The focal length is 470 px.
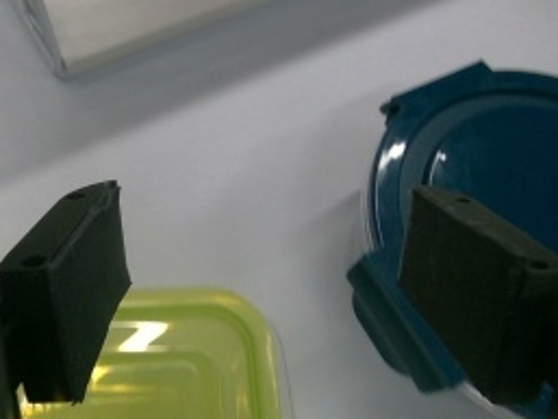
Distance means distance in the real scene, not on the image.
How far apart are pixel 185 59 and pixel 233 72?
2.9cm

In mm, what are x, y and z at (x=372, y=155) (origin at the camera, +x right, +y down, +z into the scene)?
(51, -30, 267)

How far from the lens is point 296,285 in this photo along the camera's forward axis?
223 mm

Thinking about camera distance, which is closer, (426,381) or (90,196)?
(90,196)

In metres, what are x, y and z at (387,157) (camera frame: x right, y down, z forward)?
(0.041, -0.020, 0.185)

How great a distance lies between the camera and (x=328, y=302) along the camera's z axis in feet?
0.729

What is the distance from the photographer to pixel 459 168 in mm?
192

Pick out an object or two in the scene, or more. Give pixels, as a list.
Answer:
- yellow-green container (185, 391)

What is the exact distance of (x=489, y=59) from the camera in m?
0.319

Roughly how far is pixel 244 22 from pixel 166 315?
0.673 feet

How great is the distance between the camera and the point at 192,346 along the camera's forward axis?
0.162m

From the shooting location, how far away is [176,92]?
0.858ft

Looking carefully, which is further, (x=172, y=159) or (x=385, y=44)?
(x=385, y=44)

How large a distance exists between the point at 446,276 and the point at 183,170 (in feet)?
0.558

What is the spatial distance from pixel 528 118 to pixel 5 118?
0.246 meters

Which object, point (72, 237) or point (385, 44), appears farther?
point (385, 44)

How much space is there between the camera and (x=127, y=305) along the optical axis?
15.6 centimetres

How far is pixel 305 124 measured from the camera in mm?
268
